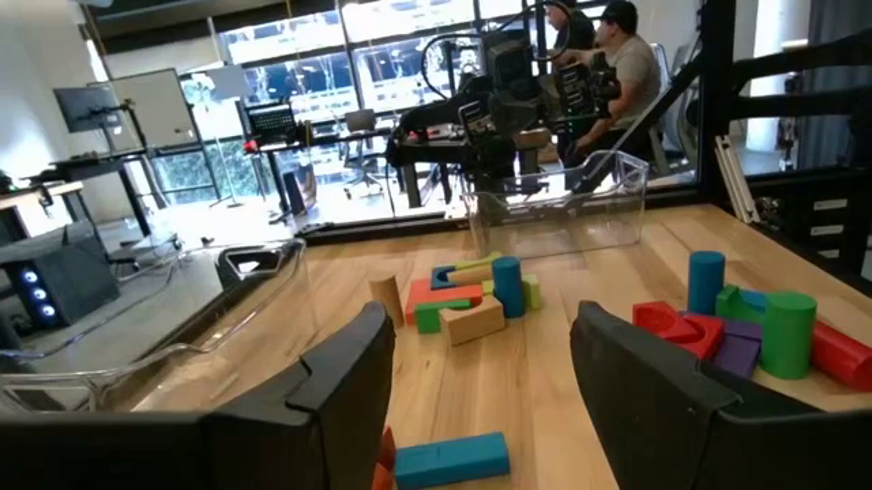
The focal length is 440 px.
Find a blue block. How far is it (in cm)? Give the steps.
Location: (470, 458)
Edges: (395, 470), (507, 452)
Apparent size = √((507 − 395)² + (470 − 452)²) = 113 px
Actual size ≈ 7.1 cm
Depth = focal length × actual size / apparent size = 440 × 7.1 / 113 = 27.6 cm
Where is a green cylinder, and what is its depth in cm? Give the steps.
Location: (792, 308)
Edges: (781, 377), (793, 293)
Apparent size = √((793 − 781)² + (377 − 293)²) = 85 px
Actual size ≈ 5.9 cm
Depth = focal length × actual size / apparent size = 440 × 5.9 / 85 = 30.5 cm
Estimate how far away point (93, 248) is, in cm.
290.0
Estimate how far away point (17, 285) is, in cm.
247.2
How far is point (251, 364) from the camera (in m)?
0.450
